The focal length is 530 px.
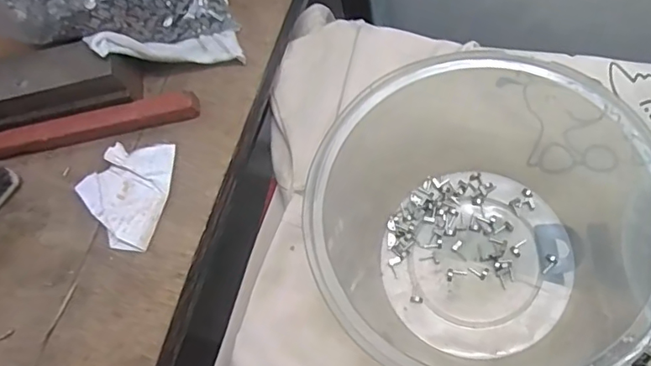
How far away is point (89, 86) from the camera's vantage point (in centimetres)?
27.9

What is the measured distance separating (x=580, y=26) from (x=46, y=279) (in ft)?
1.531

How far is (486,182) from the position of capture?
0.283 metres

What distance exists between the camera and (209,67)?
299mm

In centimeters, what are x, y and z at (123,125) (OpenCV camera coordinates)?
(-10.3, -3.0, 29.1)

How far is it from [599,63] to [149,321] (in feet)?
0.917

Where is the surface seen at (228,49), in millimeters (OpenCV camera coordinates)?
(-51, -72, 293)

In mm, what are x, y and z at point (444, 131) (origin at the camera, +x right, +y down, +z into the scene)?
(66, -28, 285)

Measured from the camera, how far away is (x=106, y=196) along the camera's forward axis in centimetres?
27.4

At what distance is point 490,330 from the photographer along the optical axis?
0.256m

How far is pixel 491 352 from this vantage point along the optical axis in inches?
9.88

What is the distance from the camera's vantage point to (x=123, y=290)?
0.869 ft

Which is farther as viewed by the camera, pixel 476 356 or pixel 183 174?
pixel 183 174

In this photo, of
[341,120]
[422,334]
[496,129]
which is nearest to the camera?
[341,120]

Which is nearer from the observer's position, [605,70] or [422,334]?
[422,334]

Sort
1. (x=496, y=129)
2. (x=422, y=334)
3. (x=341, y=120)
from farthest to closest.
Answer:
(x=496, y=129)
(x=422, y=334)
(x=341, y=120)

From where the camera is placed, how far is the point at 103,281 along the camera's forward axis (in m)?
0.269

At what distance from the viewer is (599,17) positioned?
0.460 m

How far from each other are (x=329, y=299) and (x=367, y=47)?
17.8 centimetres

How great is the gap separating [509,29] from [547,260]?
0.322 meters

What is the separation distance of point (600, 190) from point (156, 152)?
232 mm

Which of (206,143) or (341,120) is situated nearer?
(341,120)

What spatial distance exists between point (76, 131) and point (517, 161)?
0.234m
